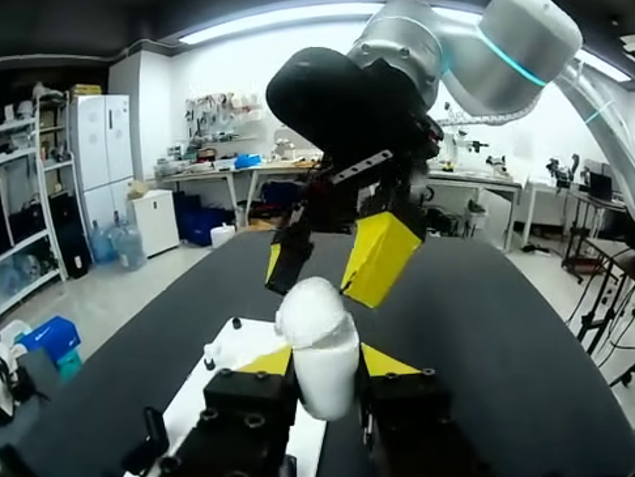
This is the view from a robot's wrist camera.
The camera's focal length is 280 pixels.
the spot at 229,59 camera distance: 2.9 metres
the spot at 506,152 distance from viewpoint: 2.4 metres
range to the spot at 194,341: 0.3 metres
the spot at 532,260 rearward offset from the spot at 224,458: 2.0 metres
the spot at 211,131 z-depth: 3.2 metres
